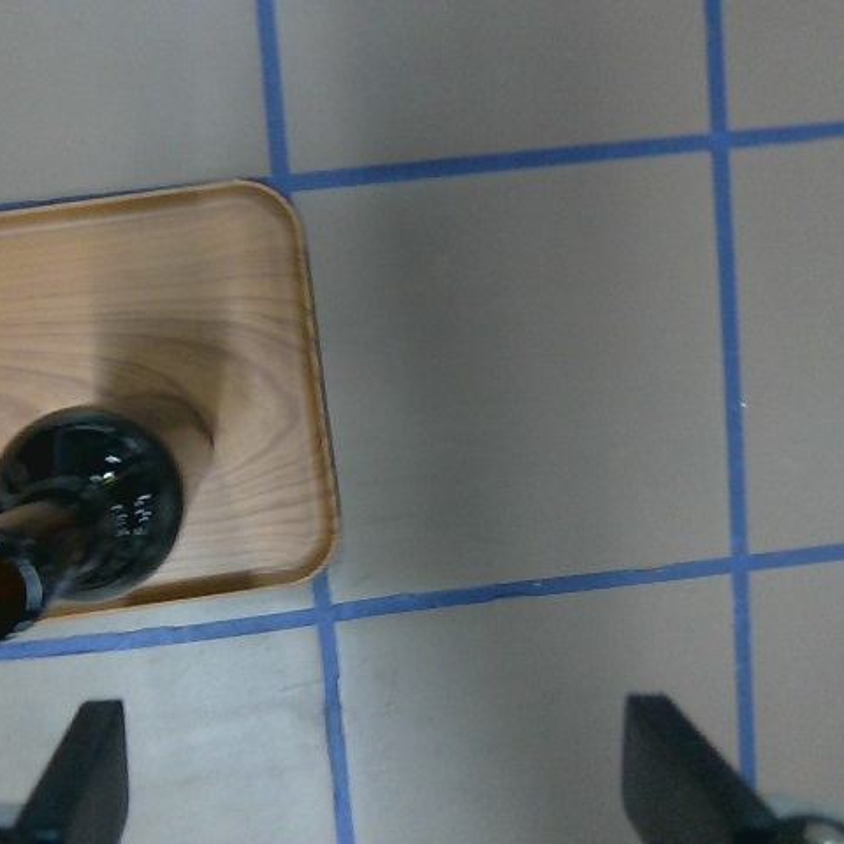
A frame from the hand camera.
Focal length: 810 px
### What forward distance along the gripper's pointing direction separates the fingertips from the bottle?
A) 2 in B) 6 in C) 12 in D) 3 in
B)

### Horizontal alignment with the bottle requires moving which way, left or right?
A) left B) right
A)

